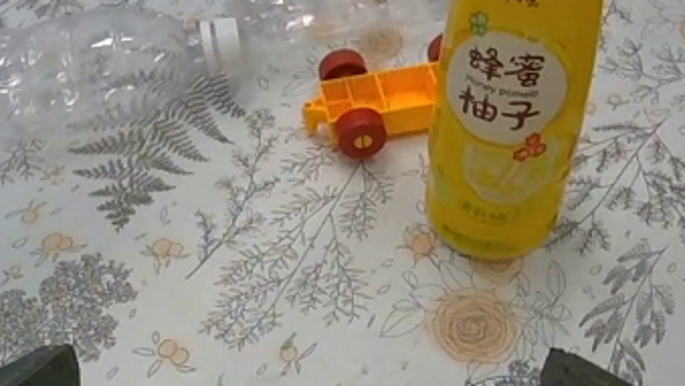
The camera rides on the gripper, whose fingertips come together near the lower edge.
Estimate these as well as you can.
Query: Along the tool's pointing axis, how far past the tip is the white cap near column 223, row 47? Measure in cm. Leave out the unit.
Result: 29.3
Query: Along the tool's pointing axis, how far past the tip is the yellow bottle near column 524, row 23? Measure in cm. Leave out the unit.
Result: 16.7
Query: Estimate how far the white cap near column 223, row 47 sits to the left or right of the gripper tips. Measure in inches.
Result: 2.1 left
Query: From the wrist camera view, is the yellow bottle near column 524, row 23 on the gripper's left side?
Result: Nope
